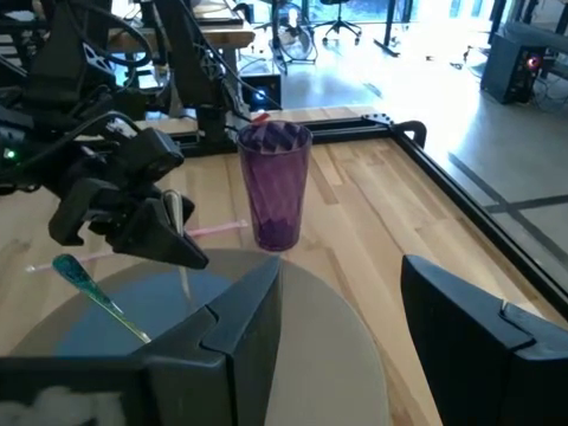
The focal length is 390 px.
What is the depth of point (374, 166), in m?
0.716
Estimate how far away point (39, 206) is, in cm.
58.7
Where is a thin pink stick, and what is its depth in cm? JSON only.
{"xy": [215, 230], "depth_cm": 55.9}
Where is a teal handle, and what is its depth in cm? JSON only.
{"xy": [86, 278], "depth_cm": 36.6}
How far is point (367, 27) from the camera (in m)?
4.787
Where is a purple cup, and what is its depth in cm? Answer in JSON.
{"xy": [275, 184], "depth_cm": 45.3}
